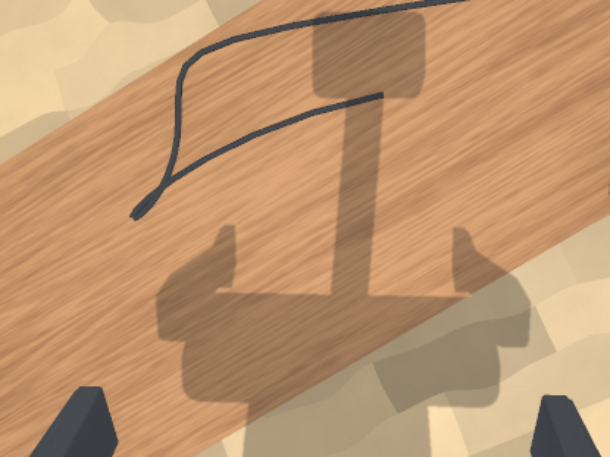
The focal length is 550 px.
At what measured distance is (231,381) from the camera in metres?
0.33

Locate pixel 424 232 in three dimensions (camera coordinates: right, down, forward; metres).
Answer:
(0.069, 0.002, 0.311)

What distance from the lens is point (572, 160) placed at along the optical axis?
0.30 metres

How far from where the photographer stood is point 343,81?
0.31 meters

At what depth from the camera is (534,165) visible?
0.30 m

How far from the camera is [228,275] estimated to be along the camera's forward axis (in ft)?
1.07

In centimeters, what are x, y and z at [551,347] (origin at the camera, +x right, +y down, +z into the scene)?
(14.2, 6.8, 30.7)

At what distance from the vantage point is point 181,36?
1.069 feet

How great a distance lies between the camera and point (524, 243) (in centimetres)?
30.4

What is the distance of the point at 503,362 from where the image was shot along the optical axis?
0.31 metres

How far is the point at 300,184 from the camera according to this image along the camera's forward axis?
0.32 metres

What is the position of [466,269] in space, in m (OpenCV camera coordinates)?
(0.093, 0.024, 0.309)
